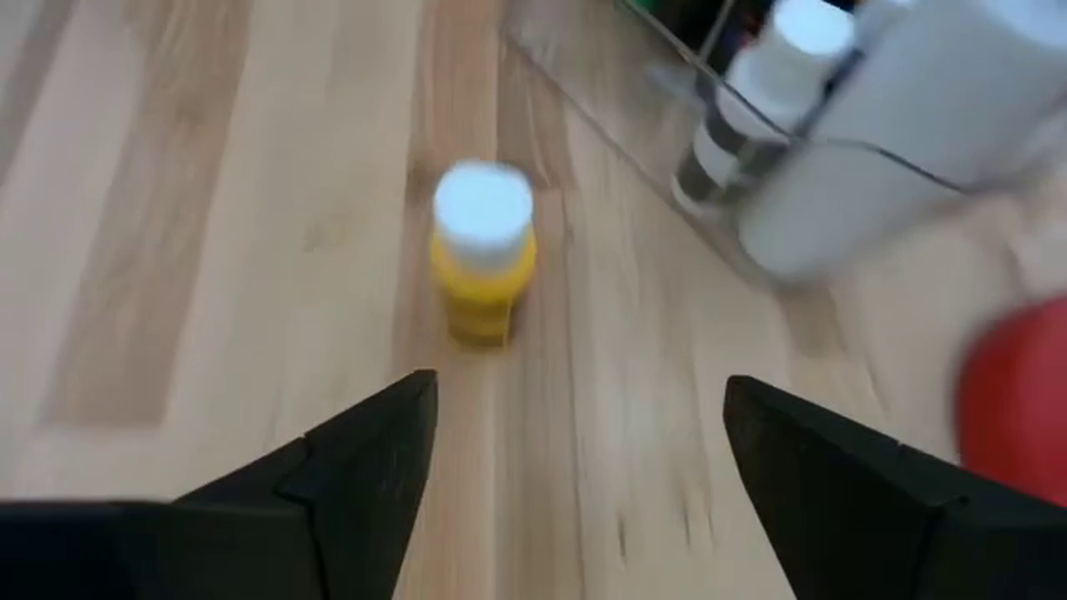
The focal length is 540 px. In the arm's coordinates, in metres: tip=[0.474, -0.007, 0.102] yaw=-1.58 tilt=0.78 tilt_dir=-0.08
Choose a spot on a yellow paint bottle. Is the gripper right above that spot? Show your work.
Yellow paint bottle: pixel (484, 250)
Spot straight below the gripper: (538, 469)
Offset right in the image: about -0.022 m
Offset up in the image: about 0.045 m
Image right, in the arm's axes = (cos(yaw), sin(yaw)) = (cos(-1.58), sin(-1.58)) = (-0.009, -1.000)
Image up, in the arm's axes = (-sin(yaw), cos(yaw)) = (1.000, -0.009)
Move = offset right * image right + offset up * image up = -0.022 * (-0.009, -1.000) + 0.045 * (1.000, -0.009) = (0.045, 0.022) m
Target = tip + move = (0.474, -0.007) + (0.045, 0.022) = (0.519, 0.015) m
Length of the move = sqrt(0.045^2 + 0.022^2) = 0.050 m
Lined up (within 0.02 m)? 0.050 >= 0.02, so no
